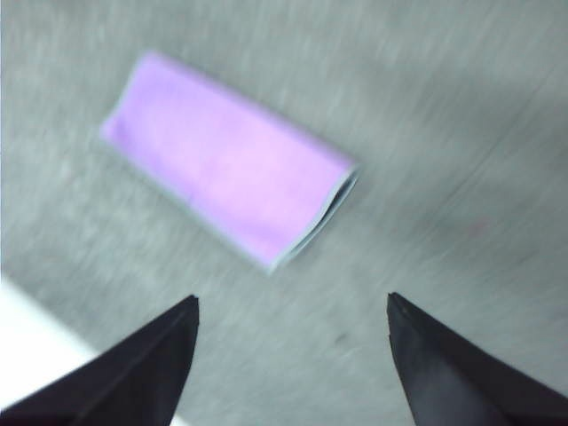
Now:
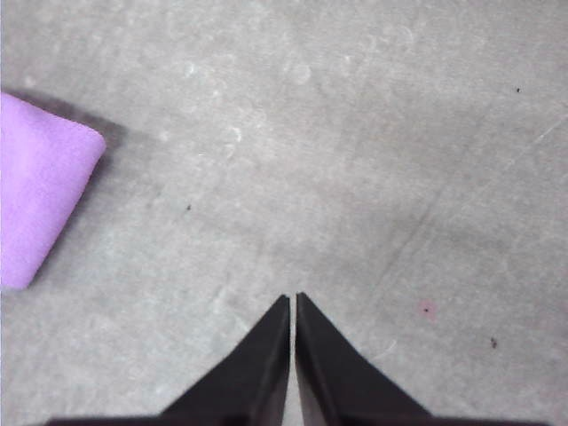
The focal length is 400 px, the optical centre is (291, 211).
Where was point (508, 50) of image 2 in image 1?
out of view
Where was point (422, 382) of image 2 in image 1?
[467, 279]
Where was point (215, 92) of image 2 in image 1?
[325, 60]
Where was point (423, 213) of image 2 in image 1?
[483, 157]
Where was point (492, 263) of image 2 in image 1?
[535, 197]
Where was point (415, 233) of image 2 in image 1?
[475, 172]
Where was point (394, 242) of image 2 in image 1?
[457, 178]
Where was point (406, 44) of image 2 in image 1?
[484, 24]
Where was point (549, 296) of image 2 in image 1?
out of view
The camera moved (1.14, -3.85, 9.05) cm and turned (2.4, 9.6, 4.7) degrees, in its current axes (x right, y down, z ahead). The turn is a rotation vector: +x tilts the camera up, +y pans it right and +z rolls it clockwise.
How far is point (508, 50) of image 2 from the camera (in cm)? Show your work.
Same point in image 1: out of view, so can't triangulate
Depth by eye ≈ 25.3 cm
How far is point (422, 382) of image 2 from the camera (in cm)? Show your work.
Same point in image 1: (467, 279)
Lens distortion: small
With the camera's turn undone = (467, 279) rotated by (-2.4, -9.6, -4.7) degrees = (398, 281)
Disparity in y = 281 − 382 = -101 px
Pixels from centre = 281 − 211 = 70 px
Depth = (focal length × move down − pixels from centre × move ahead) ÷ disparity = (400 × (-3.85) − 70 × 9.05) ÷ (-101) = (-1540 − 633.5) ÷ (-101) = -2173.5 ÷ (-101) = 21.5 cm
